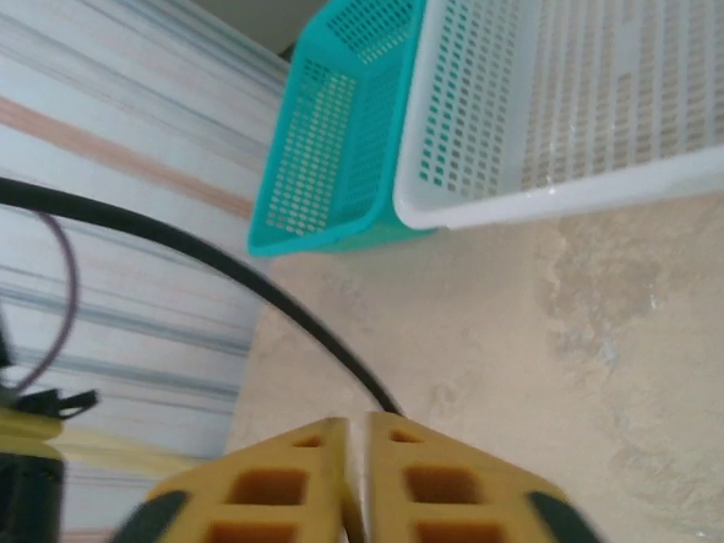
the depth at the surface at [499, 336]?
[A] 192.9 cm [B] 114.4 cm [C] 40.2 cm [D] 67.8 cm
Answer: [C] 40.2 cm
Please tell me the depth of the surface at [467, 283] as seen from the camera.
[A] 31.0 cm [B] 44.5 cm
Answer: [B] 44.5 cm
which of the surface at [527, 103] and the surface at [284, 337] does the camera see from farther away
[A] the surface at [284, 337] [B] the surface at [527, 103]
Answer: [A] the surface at [284, 337]
